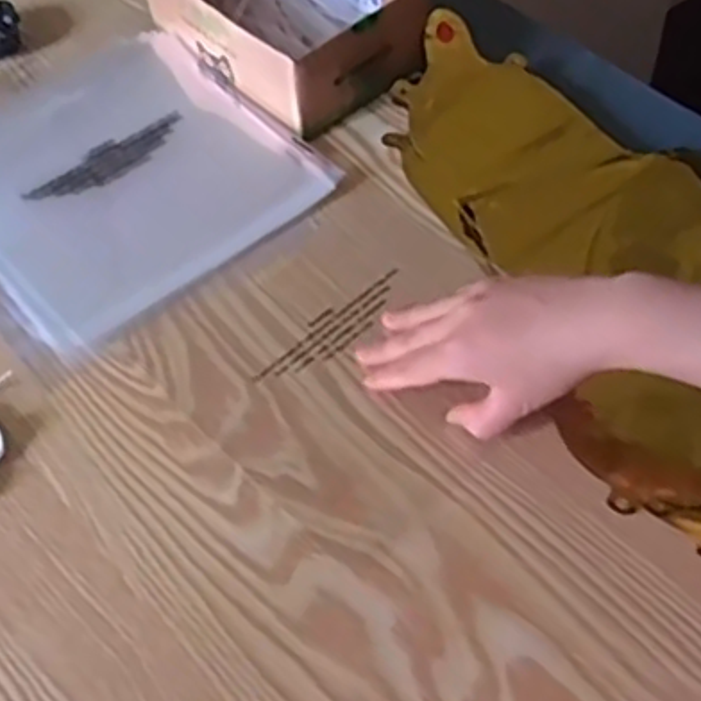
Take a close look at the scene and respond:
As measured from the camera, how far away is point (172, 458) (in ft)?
1.833

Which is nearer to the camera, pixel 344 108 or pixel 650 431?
pixel 650 431

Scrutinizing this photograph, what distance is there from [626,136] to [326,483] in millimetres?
378

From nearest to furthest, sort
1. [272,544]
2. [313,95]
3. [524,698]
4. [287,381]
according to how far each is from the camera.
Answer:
1. [524,698]
2. [272,544]
3. [287,381]
4. [313,95]

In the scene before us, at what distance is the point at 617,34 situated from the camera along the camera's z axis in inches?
82.63

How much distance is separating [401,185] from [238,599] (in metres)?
0.299

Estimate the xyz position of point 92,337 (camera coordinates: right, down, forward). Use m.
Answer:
(-0.153, -0.009, 0.606)

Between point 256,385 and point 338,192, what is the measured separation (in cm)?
15.5

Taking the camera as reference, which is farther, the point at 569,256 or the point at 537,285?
the point at 569,256

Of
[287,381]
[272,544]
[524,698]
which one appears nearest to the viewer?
[524,698]

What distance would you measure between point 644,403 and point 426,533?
0.169 metres

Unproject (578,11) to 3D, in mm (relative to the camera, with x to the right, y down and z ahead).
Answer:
(480, -714, 2083)

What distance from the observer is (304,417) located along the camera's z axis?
56.7 centimetres

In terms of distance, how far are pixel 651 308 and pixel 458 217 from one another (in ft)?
0.651

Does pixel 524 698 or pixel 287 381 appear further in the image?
pixel 287 381

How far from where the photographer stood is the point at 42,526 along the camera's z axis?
53.9cm

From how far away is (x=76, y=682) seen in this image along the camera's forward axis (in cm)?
49.0

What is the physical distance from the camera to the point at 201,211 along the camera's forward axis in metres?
0.665

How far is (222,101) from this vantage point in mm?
749

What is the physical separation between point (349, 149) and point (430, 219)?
8.7 cm

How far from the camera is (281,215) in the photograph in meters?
0.656

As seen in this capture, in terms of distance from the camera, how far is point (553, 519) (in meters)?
0.526

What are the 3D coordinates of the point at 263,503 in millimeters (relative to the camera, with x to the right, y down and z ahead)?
(-45, 80, 539)
